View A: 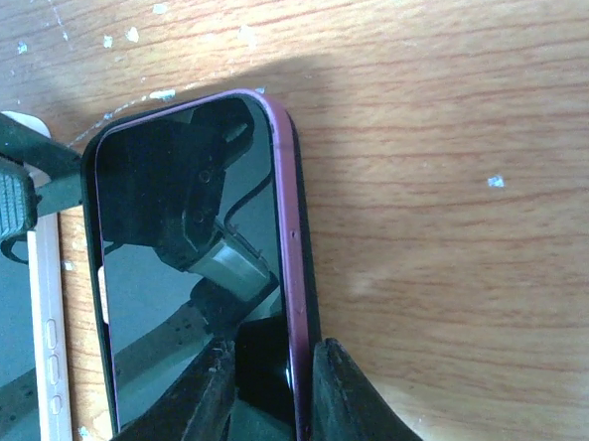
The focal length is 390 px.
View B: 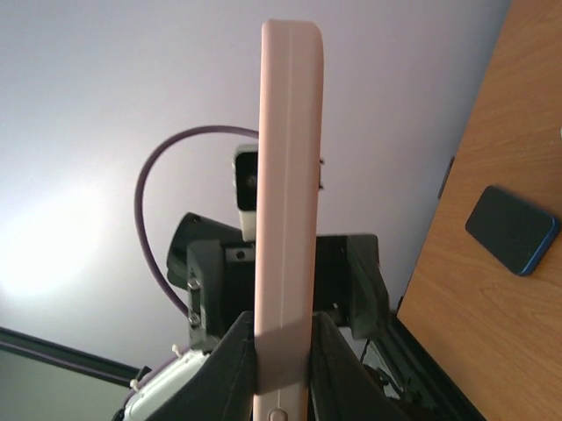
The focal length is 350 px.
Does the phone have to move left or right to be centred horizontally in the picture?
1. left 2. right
1. left
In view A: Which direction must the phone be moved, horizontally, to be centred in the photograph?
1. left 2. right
2. right
